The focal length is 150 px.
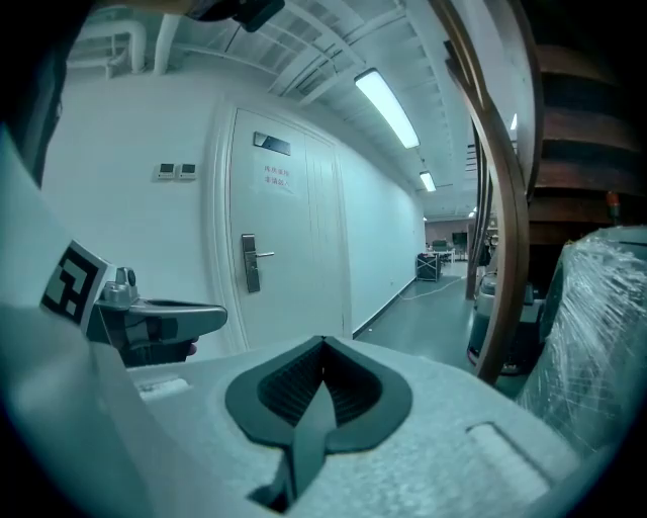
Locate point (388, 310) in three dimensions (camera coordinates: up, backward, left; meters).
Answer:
(-0.735, -2.080, -0.925)

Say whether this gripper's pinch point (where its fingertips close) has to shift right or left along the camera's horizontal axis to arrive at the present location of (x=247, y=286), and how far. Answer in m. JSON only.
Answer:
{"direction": "left", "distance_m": 0.423}

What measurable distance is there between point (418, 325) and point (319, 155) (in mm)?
2063

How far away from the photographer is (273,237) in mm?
899

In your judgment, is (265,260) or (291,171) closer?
(265,260)

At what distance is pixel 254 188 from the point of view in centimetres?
79.9

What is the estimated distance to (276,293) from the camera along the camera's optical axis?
914mm

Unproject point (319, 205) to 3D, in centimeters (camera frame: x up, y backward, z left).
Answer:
(42.5, -117.1, 4.1)

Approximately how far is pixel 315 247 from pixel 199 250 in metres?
0.753

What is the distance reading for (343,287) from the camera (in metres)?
1.380

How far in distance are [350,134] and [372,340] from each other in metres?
2.357

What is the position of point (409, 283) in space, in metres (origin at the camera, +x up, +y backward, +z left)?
(-0.521, -3.045, -1.830)

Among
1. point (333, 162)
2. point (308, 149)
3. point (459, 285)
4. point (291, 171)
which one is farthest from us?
point (459, 285)

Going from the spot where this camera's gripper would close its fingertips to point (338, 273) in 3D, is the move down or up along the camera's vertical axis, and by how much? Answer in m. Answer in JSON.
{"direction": "down", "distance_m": 0.070}

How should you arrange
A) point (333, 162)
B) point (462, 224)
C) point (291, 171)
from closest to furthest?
point (291, 171) → point (333, 162) → point (462, 224)

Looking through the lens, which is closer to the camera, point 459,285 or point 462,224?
point 459,285

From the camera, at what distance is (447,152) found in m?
1.879

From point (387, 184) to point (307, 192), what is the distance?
177.2 cm

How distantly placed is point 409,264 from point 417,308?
129.1cm

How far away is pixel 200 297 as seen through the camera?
0.606 meters

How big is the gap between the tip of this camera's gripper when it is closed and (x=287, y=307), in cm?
93.4

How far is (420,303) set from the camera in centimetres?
214.8

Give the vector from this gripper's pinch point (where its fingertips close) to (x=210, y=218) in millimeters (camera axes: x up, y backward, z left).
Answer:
(257, -530, 554)

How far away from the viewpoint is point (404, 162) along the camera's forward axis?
243.3cm

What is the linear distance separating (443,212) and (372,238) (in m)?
3.352

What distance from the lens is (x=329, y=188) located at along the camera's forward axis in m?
1.245

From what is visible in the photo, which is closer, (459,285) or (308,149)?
(308,149)
